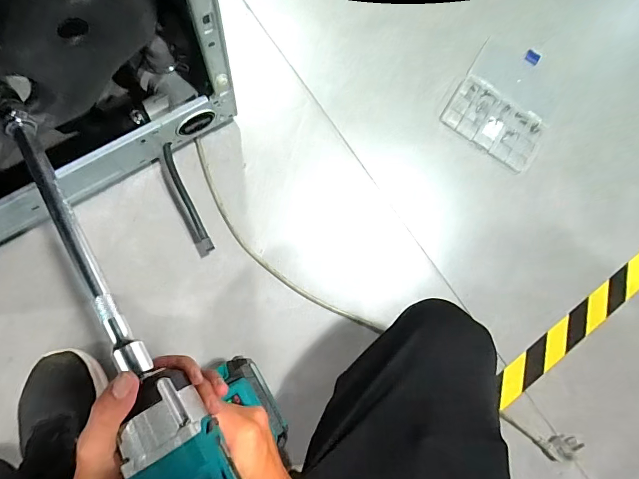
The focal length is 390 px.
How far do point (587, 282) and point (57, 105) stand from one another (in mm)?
776

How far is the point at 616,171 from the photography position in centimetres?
67.9

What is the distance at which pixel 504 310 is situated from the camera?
25.41 inches

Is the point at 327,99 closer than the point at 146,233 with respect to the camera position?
No

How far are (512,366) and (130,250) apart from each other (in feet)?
2.050

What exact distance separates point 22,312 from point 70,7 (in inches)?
17.74

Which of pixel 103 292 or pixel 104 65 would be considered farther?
pixel 104 65

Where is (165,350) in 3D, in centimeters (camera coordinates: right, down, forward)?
(-22.7, 16.4, 56.9)

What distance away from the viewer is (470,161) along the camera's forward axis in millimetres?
664

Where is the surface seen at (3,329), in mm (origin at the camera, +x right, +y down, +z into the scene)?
(-446, 128, 547)

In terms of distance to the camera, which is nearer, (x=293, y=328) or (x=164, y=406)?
(x=164, y=406)

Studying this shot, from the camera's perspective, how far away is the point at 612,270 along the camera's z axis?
2.153 ft

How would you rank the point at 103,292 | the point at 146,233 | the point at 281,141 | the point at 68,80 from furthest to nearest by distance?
the point at 281,141 → the point at 146,233 → the point at 68,80 → the point at 103,292

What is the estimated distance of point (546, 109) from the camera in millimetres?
673

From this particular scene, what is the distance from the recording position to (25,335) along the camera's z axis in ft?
1.796

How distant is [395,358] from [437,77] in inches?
19.39

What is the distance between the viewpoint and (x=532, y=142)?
2.191 ft

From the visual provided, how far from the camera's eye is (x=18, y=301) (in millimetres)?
552

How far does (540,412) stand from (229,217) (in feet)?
1.912

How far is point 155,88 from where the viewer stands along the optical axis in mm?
526

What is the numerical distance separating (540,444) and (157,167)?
73.8 centimetres

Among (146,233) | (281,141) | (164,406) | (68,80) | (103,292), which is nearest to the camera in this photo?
(164,406)

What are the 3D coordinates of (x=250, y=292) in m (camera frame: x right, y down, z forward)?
(-0.106, 0.080, 0.589)
